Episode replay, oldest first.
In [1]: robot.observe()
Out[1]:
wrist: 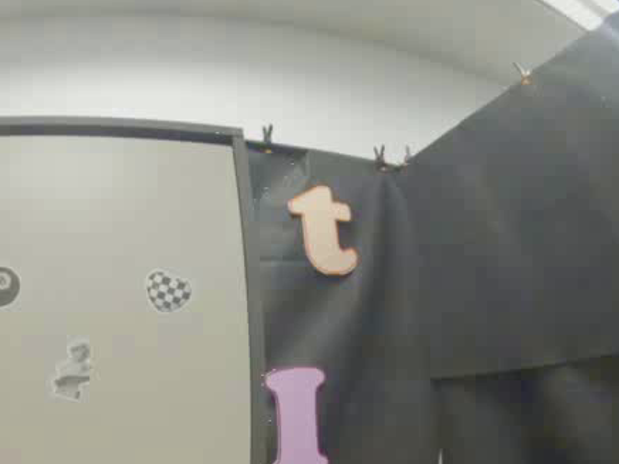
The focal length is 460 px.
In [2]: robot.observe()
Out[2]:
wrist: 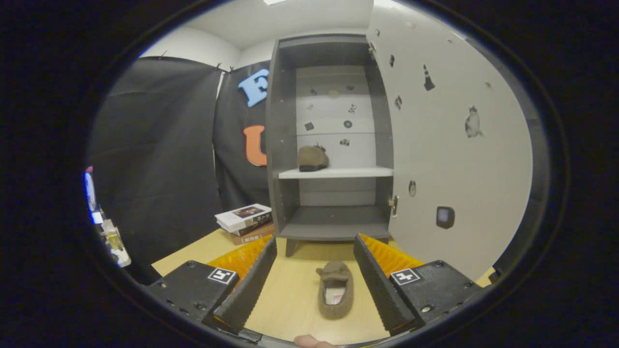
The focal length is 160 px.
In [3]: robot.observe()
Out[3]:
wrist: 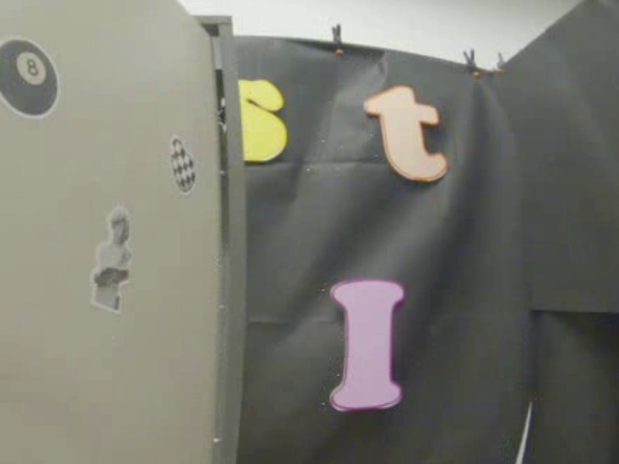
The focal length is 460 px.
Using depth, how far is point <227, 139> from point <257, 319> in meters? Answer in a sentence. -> That's roughly 0.626 meters.
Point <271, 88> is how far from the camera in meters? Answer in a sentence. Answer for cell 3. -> I'd estimate 1.129 meters.
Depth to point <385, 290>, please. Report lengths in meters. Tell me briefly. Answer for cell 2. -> Around 0.059 meters.
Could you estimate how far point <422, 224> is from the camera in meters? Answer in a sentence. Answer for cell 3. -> Point <422, 224> sits about 1.094 meters away.
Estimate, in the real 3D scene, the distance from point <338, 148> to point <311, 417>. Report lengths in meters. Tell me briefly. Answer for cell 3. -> Estimated: 0.704 meters.
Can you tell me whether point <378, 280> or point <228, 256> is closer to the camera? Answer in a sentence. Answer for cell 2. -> I'd say point <378, 280>.
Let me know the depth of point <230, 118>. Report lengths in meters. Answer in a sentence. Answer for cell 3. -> I'd estimate 0.449 meters.
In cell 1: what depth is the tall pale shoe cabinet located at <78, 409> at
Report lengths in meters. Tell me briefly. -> 0.345 meters or so.
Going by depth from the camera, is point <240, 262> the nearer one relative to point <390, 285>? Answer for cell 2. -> nope
